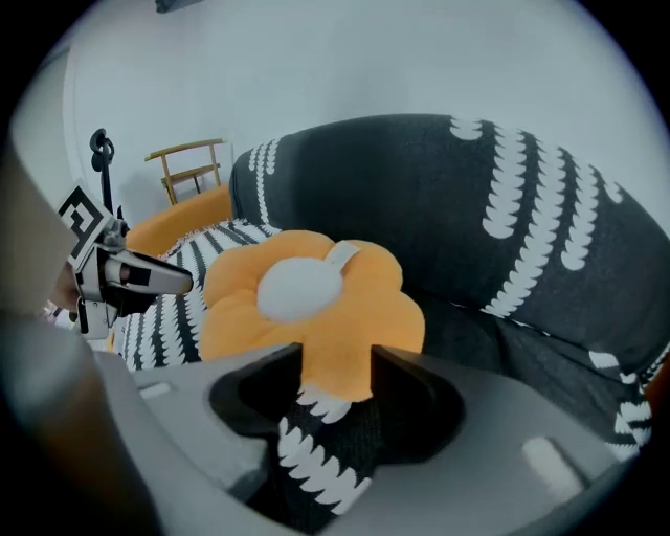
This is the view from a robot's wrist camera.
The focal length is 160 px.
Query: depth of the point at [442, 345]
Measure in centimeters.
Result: 18.3 centimeters.
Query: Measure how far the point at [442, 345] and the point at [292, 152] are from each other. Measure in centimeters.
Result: 48.9 centimeters.
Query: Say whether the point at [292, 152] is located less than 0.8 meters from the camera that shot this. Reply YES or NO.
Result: YES.
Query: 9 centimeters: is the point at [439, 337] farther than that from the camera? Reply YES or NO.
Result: YES.
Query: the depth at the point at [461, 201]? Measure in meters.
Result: 0.185 meters.
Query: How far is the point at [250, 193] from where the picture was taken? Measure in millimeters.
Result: 495 millimeters.
